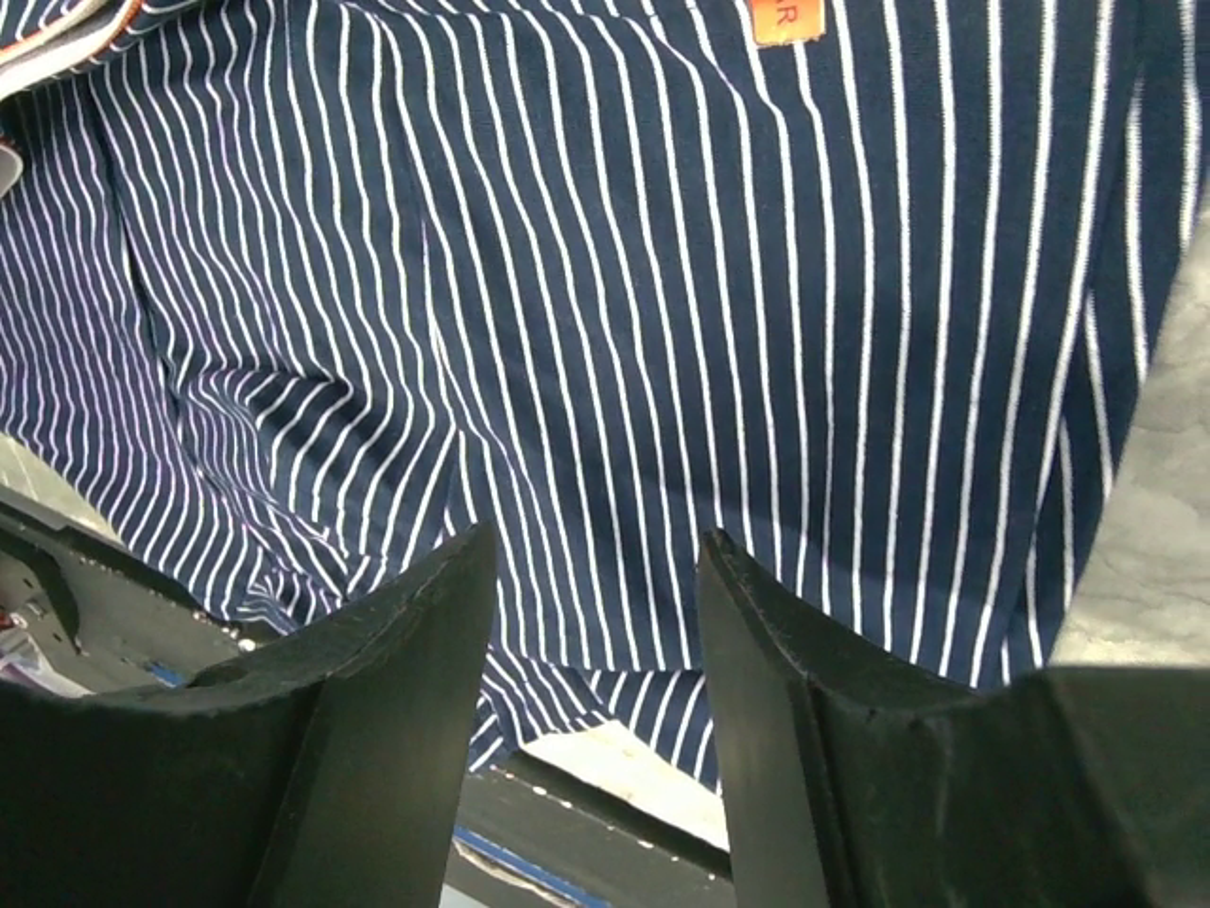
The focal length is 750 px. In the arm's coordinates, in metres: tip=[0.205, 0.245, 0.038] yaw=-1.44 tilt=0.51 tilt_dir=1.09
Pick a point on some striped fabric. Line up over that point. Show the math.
Striped fabric: pixel (607, 279)
Going straight down, the gripper lands at: (641, 478)
Offset right in the image ≈ -0.009 m
Offset up in the image ≈ 0.045 m
Image right, in the arm's axes = (cos(yaw), sin(yaw)) = (cos(-1.44), sin(-1.44)) = (0.130, -0.991)
Image up, in the arm's axes = (-sin(yaw), cos(yaw)) = (0.991, 0.130)
Move = offset right * image right + offset up * image up = -0.009 * (0.130, -0.991) + 0.045 * (0.991, 0.130) = (0.043, 0.015) m
Target = tip + move = (0.205, 0.245) + (0.043, 0.015) = (0.248, 0.260) m
Length of the move = sqrt(0.043^2 + 0.015^2) = 0.046 m
Already lined up (within 0.02 m)? 0.046 >= 0.02, so no
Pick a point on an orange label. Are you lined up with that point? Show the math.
Orange label: pixel (776, 29)
Going straight down, the gripper lands at: (641, 478)
Offset right in the image ≈ 0.021 m
Offset up in the image ≈ 0.089 m
Image right, in the arm's axes = (cos(yaw), sin(yaw)) = (cos(-1.44), sin(-1.44)) = (0.130, -0.991)
Image up, in the arm's axes = (-sin(yaw), cos(yaw)) = (0.991, 0.130)
Move = offset right * image right + offset up * image up = 0.021 * (0.130, -0.991) + 0.089 * (0.991, 0.130) = (0.091, -0.009) m
Target = tip + move = (0.205, 0.245) + (0.091, -0.009) = (0.296, 0.236) m
Length of the move = sqrt(0.091^2 + (-0.009)^2) = 0.091 m
Lined up (within 0.02 m)? 0.091 >= 0.02, so no
